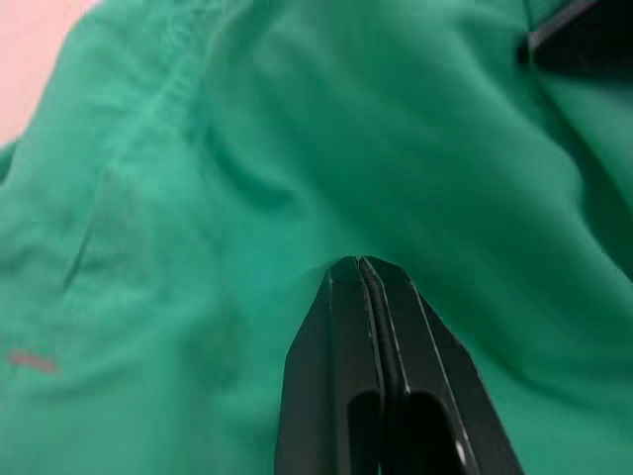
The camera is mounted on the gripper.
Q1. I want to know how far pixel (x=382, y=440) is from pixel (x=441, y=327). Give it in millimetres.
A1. About 21 mm, straight-line.

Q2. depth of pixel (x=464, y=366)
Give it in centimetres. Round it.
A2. Close to 6 cm.

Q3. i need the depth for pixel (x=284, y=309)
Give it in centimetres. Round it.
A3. 9 cm, roughly.

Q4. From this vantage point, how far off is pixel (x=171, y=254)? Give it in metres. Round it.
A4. It's 0.09 m away.

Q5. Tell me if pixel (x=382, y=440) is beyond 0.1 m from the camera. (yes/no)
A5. No.

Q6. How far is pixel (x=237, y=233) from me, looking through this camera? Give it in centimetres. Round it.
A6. 10 cm, roughly.

